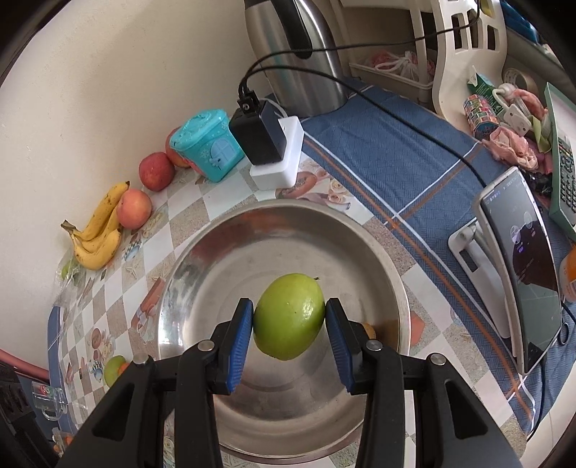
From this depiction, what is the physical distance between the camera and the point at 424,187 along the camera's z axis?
0.640 ft

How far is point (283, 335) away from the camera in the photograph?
0.112m

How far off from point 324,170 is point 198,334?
0.235 meters

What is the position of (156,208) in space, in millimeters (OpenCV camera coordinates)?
(-236, -70, 346)

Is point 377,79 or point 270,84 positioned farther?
point 377,79

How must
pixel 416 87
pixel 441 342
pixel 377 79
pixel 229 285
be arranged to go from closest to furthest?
pixel 441 342, pixel 229 285, pixel 416 87, pixel 377 79

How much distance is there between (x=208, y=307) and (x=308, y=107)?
0.320 metres

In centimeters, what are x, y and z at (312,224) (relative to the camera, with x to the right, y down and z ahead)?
(2.3, -2.1, 19.7)

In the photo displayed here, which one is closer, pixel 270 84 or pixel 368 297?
pixel 368 297

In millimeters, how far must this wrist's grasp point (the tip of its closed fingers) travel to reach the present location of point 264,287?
83

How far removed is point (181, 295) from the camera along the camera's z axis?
218 mm

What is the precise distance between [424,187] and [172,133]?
1.320ft

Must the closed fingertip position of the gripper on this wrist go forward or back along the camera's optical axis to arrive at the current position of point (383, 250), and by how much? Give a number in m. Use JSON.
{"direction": "forward", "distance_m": 0.022}

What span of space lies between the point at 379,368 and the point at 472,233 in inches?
6.26

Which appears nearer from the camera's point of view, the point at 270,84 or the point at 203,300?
the point at 203,300

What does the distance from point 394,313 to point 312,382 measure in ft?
0.284

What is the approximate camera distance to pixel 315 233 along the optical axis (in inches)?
7.89

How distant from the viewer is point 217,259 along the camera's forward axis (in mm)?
232

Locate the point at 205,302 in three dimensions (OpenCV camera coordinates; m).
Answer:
(-0.088, 0.059, 0.222)

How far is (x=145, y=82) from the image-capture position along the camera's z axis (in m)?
0.269

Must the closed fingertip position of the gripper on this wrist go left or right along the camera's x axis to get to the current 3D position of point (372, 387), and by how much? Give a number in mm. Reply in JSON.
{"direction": "right", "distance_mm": 29}

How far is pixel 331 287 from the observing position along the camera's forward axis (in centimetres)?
18.6

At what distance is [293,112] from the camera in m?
0.315

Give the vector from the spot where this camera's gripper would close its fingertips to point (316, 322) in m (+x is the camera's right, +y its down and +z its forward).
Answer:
(0.015, 0.005, -0.014)

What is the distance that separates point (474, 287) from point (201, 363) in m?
0.207

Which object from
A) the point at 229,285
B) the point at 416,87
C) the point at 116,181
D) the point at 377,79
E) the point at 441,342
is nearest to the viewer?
the point at 441,342

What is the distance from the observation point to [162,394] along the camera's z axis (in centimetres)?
6.1
